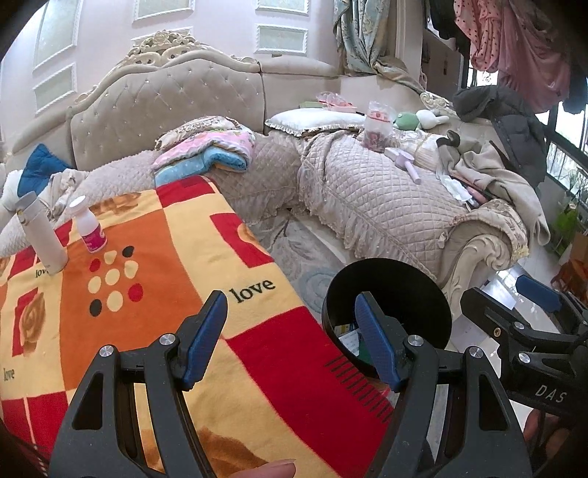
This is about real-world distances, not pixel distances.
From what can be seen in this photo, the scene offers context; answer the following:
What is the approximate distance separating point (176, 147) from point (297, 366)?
1.064 metres

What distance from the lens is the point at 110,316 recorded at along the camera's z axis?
0.746 feet

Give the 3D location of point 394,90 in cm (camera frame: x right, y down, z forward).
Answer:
(74.2, -106.9, 123.2)

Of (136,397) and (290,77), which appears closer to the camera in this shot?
(136,397)

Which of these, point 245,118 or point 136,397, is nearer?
point 136,397

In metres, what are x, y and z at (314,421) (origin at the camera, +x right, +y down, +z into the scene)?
(0.021, 0.167, 0.159)

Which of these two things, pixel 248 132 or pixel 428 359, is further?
pixel 248 132

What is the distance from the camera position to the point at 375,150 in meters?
1.075

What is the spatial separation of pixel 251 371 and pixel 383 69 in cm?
182.2

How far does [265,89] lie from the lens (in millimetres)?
1446

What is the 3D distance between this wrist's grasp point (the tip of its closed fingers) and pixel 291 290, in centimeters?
16.7

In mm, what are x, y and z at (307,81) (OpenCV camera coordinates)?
(134, -1320, 1539)

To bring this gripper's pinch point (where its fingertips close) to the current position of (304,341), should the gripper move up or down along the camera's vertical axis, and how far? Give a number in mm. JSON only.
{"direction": "down", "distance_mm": 78}

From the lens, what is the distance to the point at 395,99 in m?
1.250

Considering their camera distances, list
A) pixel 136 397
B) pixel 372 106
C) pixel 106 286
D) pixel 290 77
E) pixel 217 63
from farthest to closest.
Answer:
pixel 290 77 > pixel 217 63 > pixel 372 106 > pixel 106 286 > pixel 136 397

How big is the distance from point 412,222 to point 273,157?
75.5cm

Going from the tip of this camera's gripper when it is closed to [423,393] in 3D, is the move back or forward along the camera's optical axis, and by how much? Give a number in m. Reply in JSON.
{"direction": "back", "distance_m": 0.083}

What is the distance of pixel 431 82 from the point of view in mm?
1969

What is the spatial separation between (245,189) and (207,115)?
27.72 inches

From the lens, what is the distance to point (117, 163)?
101.3 cm

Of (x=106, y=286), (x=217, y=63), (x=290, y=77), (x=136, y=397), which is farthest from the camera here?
(x=290, y=77)

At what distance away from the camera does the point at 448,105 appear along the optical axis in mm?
985

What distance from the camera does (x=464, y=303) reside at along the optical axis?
10.5cm

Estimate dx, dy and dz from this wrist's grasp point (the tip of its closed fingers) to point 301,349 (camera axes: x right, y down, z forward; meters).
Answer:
(0.011, 0.083, 0.094)

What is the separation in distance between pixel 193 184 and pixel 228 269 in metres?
0.318

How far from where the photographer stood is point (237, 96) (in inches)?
52.42
